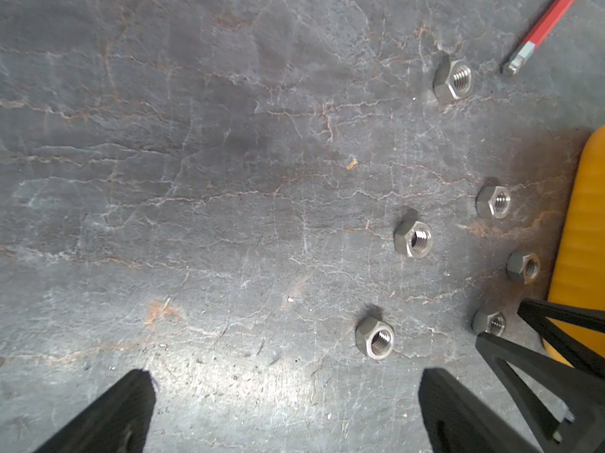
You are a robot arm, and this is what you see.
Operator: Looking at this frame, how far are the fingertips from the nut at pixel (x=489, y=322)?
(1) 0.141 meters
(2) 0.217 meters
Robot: 2
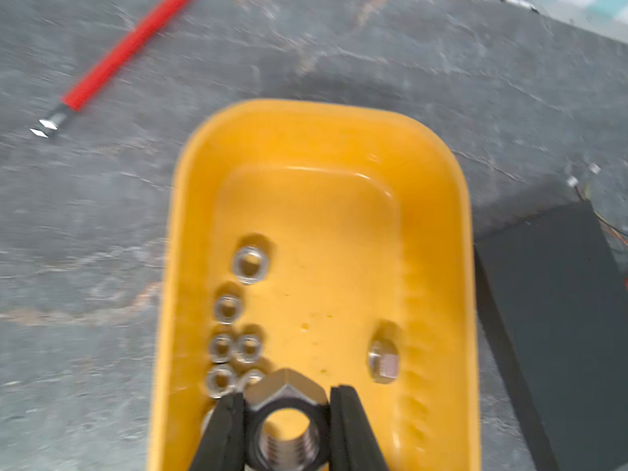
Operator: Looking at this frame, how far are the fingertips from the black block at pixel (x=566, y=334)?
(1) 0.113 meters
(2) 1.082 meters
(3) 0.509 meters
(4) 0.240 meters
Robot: 4
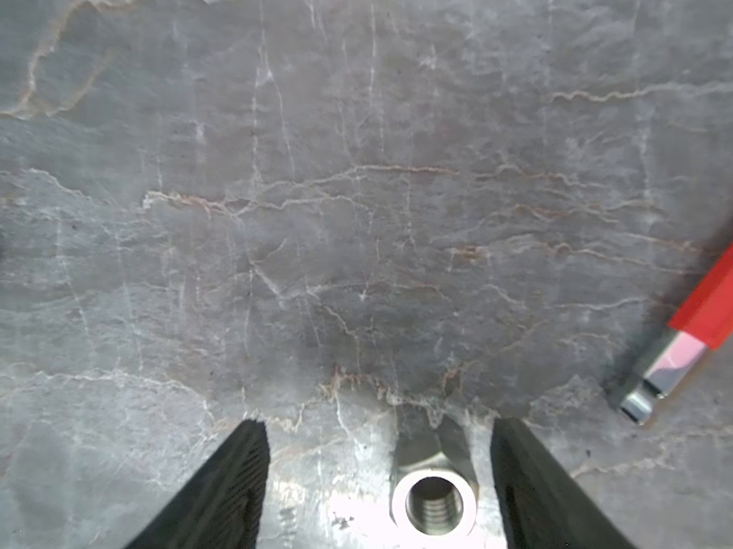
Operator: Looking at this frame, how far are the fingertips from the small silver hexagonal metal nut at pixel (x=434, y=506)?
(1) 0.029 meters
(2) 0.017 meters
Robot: 1
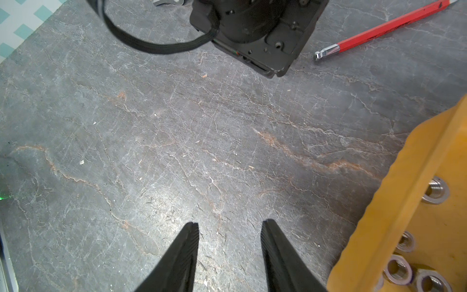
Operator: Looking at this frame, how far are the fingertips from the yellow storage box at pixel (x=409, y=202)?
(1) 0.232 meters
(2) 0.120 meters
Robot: 2
